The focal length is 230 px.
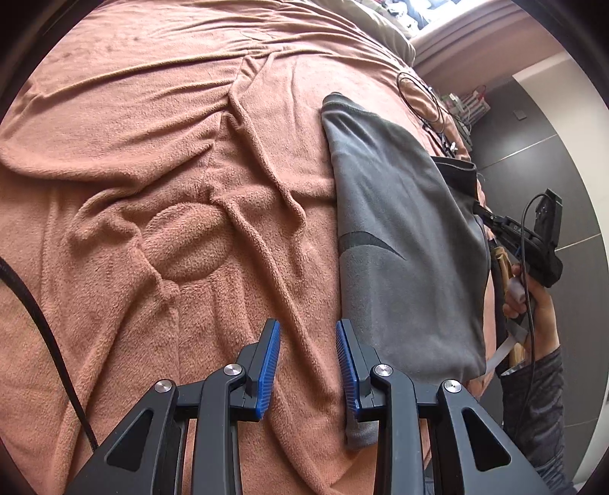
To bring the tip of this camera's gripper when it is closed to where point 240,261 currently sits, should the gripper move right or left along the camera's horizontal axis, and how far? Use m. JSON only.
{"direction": "left", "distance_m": 0.037}

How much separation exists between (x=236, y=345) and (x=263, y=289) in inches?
1.46

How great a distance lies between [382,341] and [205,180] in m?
0.160

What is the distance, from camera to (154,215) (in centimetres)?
10.9

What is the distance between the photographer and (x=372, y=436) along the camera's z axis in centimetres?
12.2

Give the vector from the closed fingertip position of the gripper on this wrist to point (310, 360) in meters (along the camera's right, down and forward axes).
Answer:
(0.003, 0.023, 0.002)

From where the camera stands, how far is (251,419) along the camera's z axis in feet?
0.217

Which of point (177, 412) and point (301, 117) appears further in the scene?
point (301, 117)

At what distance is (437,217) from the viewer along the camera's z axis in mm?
244

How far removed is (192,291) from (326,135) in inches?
7.38

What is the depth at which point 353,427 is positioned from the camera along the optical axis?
0.415ft

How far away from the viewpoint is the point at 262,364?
0.268ft

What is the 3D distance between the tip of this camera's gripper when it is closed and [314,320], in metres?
0.018

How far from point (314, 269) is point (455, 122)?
157.6 centimetres

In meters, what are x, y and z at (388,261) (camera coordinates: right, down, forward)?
(0.066, -0.003, 0.180)

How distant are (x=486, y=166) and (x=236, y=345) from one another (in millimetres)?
1816

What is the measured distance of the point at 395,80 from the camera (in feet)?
1.401

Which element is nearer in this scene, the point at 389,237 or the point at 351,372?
the point at 351,372

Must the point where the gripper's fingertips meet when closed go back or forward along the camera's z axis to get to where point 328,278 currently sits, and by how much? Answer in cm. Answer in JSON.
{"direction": "forward", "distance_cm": 3.2}

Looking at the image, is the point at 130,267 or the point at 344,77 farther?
the point at 344,77

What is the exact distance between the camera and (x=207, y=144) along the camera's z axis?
0.435 feet

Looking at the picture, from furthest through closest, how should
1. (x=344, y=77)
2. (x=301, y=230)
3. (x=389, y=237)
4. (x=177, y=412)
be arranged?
(x=344, y=77)
(x=389, y=237)
(x=301, y=230)
(x=177, y=412)

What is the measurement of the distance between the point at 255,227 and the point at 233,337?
67mm

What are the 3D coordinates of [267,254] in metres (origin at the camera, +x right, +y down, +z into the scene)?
(-0.022, -0.006, 0.132)

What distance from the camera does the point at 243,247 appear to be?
0.133 meters

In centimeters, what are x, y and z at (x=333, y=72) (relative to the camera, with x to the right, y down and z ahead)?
(4.5, -30.9, 28.1)

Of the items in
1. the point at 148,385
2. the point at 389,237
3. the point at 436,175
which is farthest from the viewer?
the point at 436,175
